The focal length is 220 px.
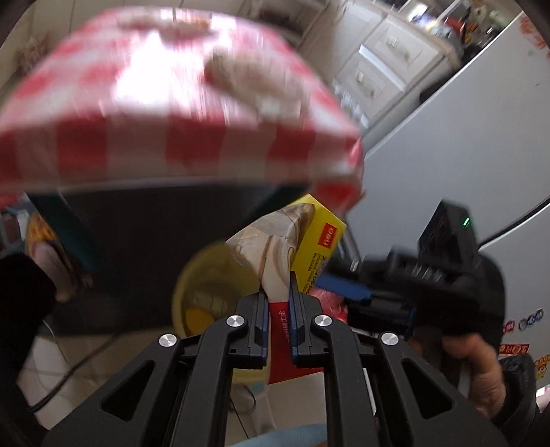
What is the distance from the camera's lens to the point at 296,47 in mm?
1007

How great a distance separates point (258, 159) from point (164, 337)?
200 mm

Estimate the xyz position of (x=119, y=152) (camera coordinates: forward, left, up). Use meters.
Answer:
(0.148, 0.136, 0.062)

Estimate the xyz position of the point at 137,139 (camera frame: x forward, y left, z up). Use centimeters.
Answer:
(15.1, 11.9, 7.3)

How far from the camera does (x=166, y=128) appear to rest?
0.161 m

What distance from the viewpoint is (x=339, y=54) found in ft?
2.569

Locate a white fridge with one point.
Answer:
[453,152]

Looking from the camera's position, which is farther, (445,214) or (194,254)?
(194,254)

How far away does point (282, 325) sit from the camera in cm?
10.3

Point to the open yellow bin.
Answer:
[191,286]

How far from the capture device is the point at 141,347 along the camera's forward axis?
0.377 meters

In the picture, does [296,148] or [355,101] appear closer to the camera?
[296,148]

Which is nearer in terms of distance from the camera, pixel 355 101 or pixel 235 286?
pixel 235 286

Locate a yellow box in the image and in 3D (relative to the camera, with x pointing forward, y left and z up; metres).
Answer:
(320, 240), at (0.138, -0.029, -0.011)

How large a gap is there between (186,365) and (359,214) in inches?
27.34

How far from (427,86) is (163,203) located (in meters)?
0.972

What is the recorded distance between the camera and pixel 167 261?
50.3cm

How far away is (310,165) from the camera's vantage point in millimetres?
261

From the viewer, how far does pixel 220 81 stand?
0.678ft

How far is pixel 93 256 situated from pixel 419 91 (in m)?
1.104
